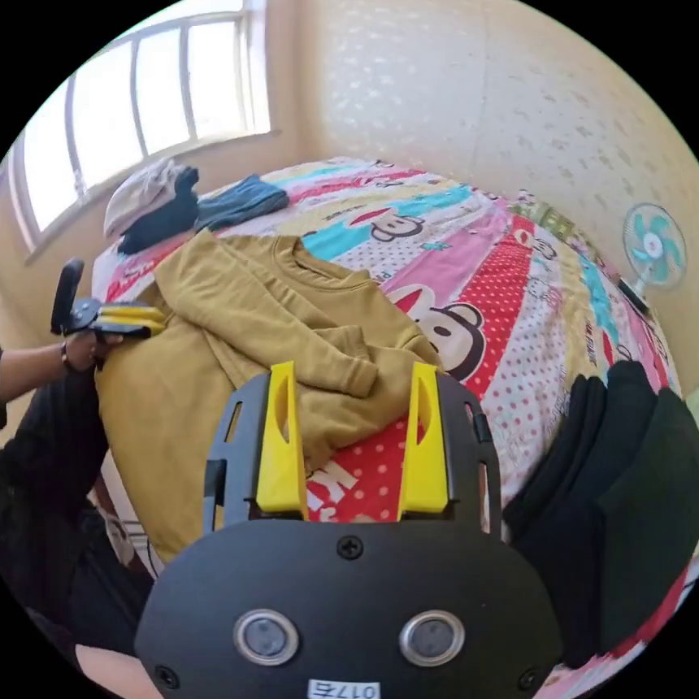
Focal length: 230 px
How far into the scene is pixel (515, 388), counting from the camera? A rough figure will do. Answer: Around 0.23 m.
Need depth of pixel (395, 502) from the camera. A rough figure will do. Answer: Close to 0.16 m.
Of the two, pixel (384, 408) and pixel (421, 284), which one is farther back? Answer: Pixel (421, 284).
Who's farther from the camera here, pixel (261, 264) or pixel (523, 400)? Answer: That would be pixel (261, 264).
